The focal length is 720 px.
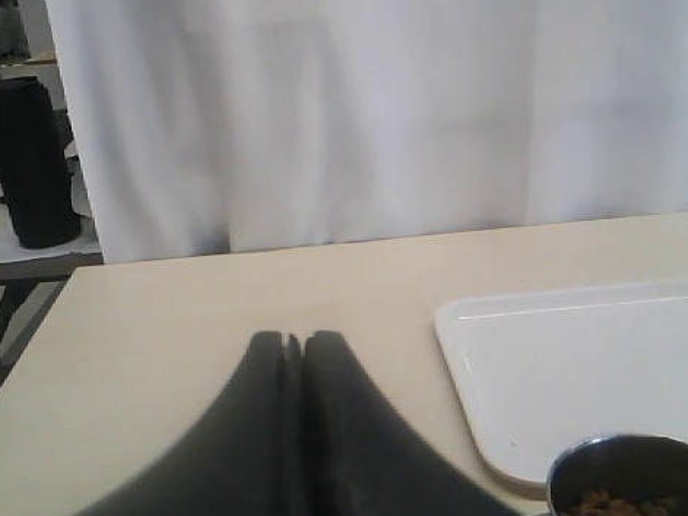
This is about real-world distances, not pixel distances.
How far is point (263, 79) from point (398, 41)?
0.430 feet

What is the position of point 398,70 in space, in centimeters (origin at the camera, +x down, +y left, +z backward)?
(-17.7, -5.1, -67.8)

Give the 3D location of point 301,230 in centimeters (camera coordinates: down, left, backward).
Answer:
(-3.0, 4.5, -76.1)

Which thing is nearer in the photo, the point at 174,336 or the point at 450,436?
the point at 450,436

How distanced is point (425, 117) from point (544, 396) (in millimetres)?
308

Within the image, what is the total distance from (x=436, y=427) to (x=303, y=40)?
0.370m

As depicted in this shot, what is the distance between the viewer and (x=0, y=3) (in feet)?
14.403

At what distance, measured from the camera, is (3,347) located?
113.1 cm

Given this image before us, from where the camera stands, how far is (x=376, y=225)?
0.762 metres

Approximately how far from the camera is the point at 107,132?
2.295 ft

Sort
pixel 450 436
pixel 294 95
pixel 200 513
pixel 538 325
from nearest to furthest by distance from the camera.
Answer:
pixel 200 513
pixel 450 436
pixel 538 325
pixel 294 95

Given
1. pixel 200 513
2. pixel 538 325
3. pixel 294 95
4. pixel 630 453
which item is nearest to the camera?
pixel 200 513

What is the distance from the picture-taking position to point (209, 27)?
0.649 m

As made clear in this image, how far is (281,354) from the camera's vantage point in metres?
0.106

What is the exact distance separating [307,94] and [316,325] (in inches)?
8.85

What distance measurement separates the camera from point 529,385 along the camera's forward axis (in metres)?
0.520

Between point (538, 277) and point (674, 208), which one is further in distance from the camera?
point (674, 208)

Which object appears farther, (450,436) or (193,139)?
(193,139)

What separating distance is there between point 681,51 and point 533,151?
0.156 metres

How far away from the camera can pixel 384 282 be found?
2.233 feet

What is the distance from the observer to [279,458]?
0.078m

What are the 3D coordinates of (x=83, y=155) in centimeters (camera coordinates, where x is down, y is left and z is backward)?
(-10.3, 26.2, -71.1)

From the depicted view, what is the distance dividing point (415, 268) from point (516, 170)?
5.80 inches
